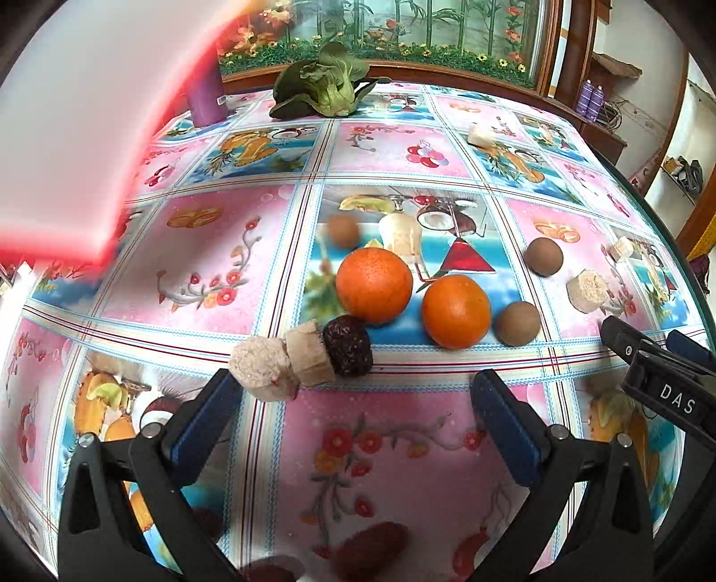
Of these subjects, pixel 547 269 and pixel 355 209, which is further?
pixel 355 209

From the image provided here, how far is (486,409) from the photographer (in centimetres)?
9.1

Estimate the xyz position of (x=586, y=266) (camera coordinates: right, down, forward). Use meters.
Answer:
(0.177, -0.022, 0.155)

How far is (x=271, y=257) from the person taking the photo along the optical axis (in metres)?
0.155

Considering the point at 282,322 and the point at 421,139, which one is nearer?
the point at 282,322

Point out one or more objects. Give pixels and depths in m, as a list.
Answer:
- pale crumbly chunk (263, 367): 0.099 m
- tablecloth (215, 259): 0.155 m
- dark red fruit (348, 344): 0.107 m
- tan chunk (309, 355): 0.101 m
- brown round fruit (517, 323): 0.112 m

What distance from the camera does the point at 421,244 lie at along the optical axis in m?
0.161

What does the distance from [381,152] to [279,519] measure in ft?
0.901

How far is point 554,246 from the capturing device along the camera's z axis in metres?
0.134

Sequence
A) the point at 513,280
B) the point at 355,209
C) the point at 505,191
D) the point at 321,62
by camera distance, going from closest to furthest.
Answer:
the point at 513,280
the point at 355,209
the point at 505,191
the point at 321,62

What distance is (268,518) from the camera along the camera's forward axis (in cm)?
7.7

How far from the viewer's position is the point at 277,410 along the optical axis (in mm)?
105

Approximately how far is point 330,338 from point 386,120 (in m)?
0.301

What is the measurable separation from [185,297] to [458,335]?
14.5 centimetres

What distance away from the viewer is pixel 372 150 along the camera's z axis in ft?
0.776

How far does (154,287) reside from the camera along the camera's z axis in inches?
5.61

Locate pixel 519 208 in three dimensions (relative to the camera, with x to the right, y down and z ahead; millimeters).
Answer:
(134, -70, 188)

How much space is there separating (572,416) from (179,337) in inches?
8.19
